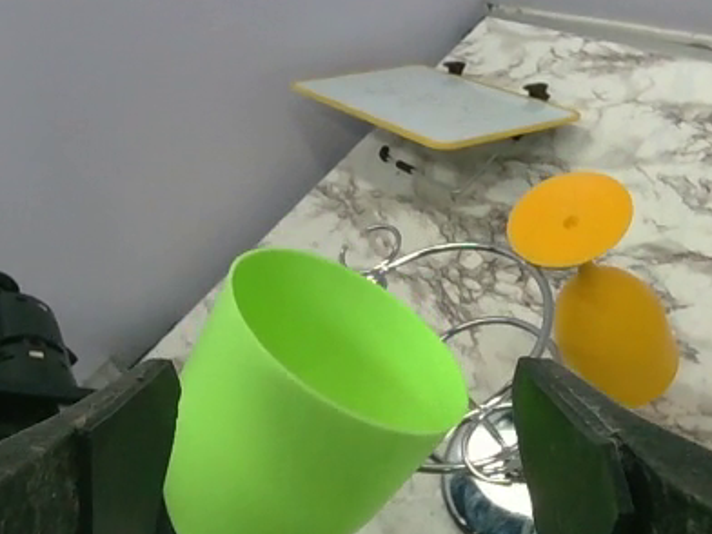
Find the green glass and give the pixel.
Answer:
(322, 407)

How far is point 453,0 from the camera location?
1.039 m

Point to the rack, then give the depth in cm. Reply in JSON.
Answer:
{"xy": [493, 505], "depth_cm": 56.8}

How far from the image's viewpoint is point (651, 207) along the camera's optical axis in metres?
0.697

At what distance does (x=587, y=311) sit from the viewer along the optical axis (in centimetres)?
46.5

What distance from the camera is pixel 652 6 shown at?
0.839 meters

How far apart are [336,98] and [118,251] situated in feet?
1.068

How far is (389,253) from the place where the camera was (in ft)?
2.709

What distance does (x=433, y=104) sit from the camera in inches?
31.59

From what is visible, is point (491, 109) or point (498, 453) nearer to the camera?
point (498, 453)

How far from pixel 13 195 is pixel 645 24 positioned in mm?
765

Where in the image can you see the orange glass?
(611, 329)

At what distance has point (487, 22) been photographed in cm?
101.8

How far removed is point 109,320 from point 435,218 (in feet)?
1.409

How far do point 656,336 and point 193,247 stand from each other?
2.062 ft

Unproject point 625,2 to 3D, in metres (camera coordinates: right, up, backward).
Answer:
(0.331, 0.324, -0.868)

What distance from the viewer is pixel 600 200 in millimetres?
425

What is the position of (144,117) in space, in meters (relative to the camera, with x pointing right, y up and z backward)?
(-0.246, 0.174, -0.841)

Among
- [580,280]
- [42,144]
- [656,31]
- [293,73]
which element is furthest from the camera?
[293,73]

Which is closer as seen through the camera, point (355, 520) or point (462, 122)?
point (355, 520)
